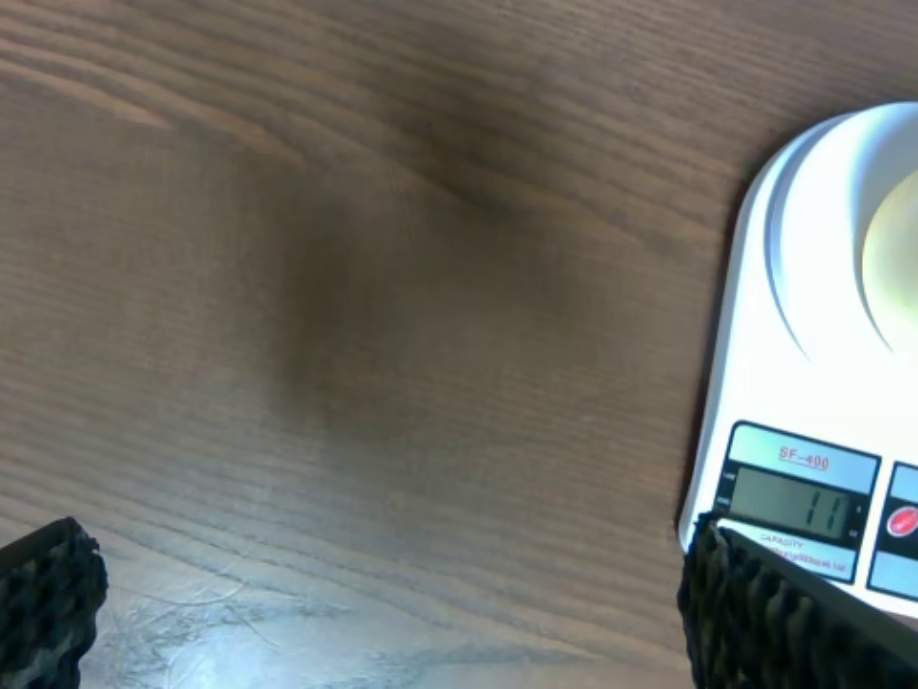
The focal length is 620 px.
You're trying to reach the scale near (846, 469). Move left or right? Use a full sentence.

Relative to the end effector, the scale falls on the right.

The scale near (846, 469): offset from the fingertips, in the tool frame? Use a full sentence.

In the end effector's own frame, reaching the scale near (846, 469) takes a move of 19.0 cm right, 8.9 cm down and 13.9 cm forward.

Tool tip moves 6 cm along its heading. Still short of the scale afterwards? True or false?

true

